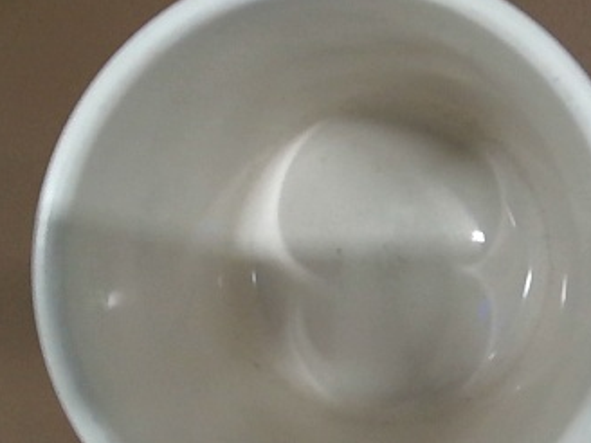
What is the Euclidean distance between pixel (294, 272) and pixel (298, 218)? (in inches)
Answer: It comes to 0.5in.
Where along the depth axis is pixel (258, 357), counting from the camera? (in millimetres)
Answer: About 172mm from the camera.
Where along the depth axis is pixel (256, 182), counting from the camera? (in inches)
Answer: Its depth is about 6.8in.
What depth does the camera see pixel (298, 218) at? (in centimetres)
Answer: 17.7cm.
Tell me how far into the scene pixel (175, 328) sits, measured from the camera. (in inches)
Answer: It's roughly 5.6in from the lens.
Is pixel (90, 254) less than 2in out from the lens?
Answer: no
